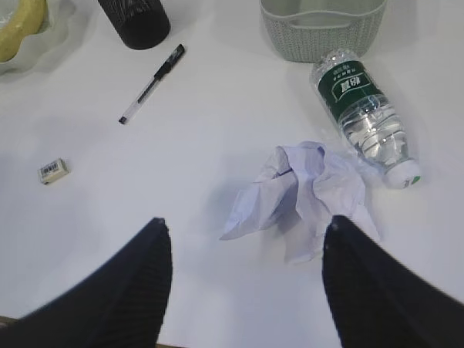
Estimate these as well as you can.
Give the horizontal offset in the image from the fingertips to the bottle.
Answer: Close to 130 millimetres right.
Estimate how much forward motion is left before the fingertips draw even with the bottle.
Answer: 275 millimetres forward.
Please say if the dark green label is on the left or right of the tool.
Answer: Should be right.
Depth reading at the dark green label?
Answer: 413 millimetres, roughly.
